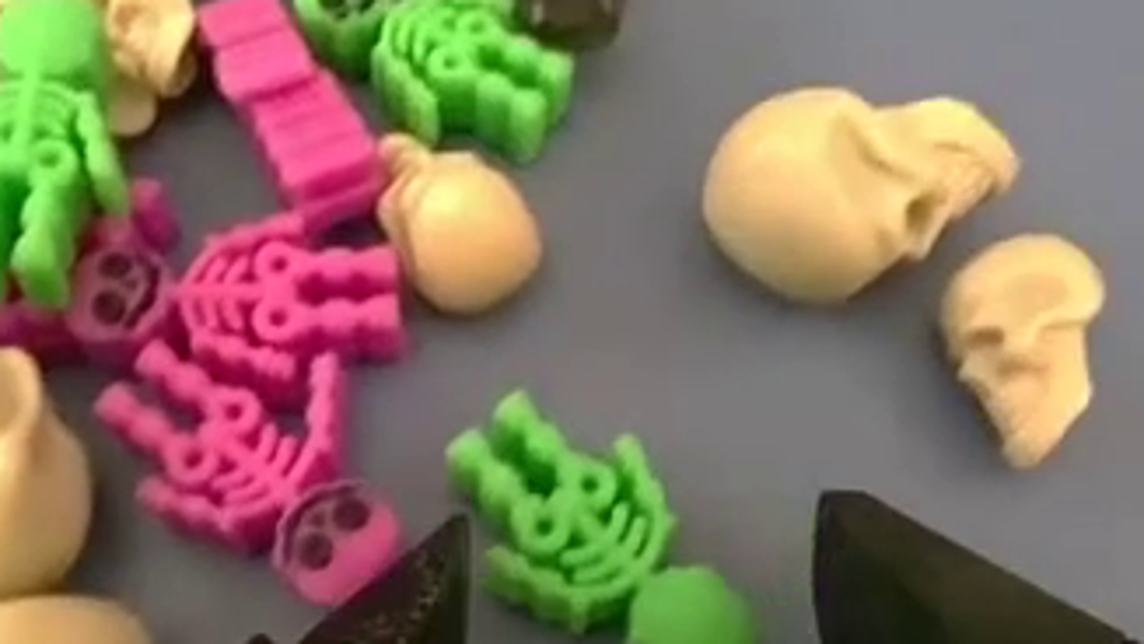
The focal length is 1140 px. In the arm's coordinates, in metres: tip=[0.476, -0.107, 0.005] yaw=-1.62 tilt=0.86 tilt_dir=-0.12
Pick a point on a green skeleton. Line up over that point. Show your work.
Green skeleton: at (596, 544)
Spot straight below the gripper: (615, 549)
Offset right in the picture ≈ -0.002 m
Offset up in the picture ≈ 0.000 m
Picture right, in the arm's axes = (cos(yaw), sin(yaw)) = (cos(-1.62), sin(-1.62)) = (-0.049, -0.999)
Picture up, in the arm's axes = (-sin(yaw), cos(yaw)) = (0.999, -0.049)
Move = offset right * picture right + offset up * picture up = -0.002 * (-0.049, -0.999) + 0.000 * (0.999, -0.049) = (0.000, 0.002) m
New position = tip + move = (0.476, -0.107) + (0.000, 0.002) = (0.476, -0.105) m
Length of the move = sqrt(0.000^2 + 0.002^2) = 0.002 m
Lined up before the move (within 0.02 m)? 0.002 < 0.02, so yes
